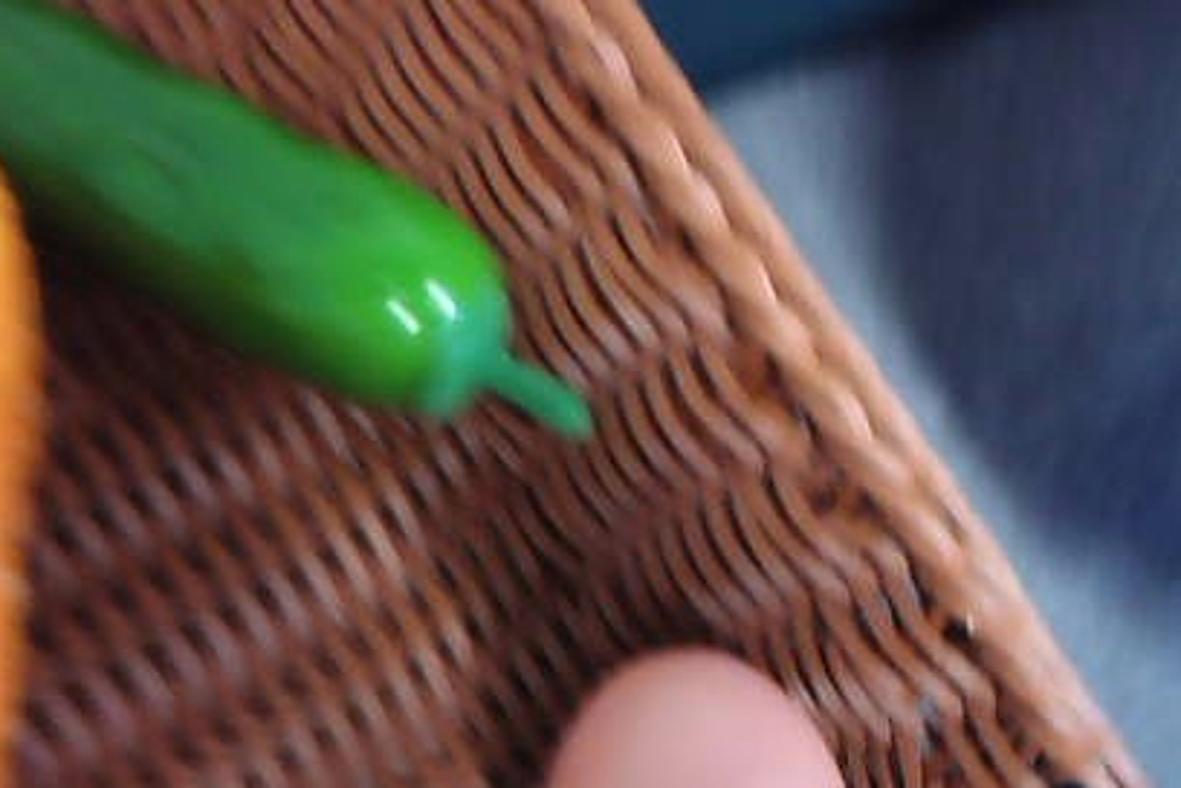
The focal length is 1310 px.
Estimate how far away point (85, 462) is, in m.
0.189
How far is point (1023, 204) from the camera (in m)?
0.271
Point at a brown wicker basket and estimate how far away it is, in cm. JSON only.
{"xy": [319, 609], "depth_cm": 19.7}
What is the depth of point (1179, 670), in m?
0.259
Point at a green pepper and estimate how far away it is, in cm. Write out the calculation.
Location: (288, 247)
Edges: (124, 278), (225, 92)
Apparent size = √((225 − 124)² + (278 − 92)²) = 212 px
True size ≈ 2.9 cm
Distance = focal length × true size / apparent size = 1310 × 2.9 / 212 = 17.9 cm
